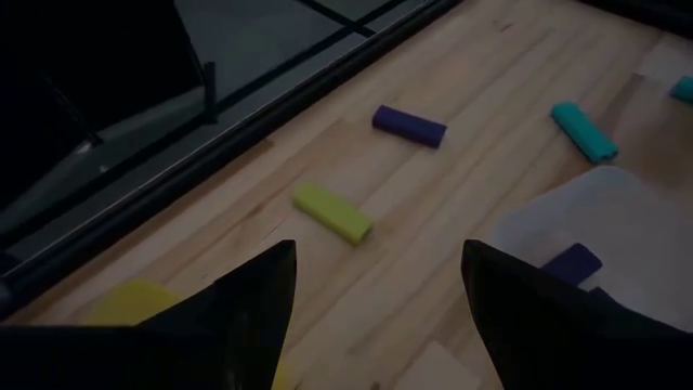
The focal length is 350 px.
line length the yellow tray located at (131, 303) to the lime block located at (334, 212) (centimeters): 16.4
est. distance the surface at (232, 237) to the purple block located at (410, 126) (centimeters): 20.8
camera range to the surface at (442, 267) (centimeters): 29.5
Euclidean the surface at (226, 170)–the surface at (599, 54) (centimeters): 48.3
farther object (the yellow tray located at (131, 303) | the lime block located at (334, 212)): lime block
